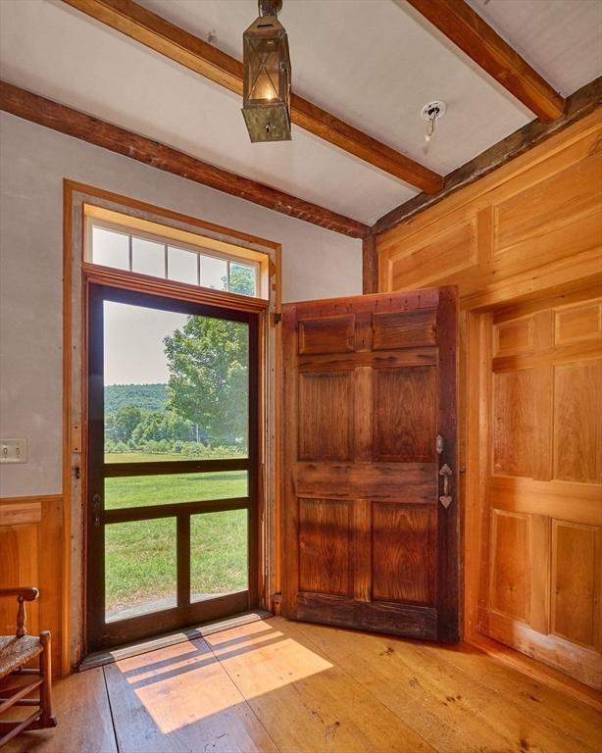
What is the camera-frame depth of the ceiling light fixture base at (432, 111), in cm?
212.7
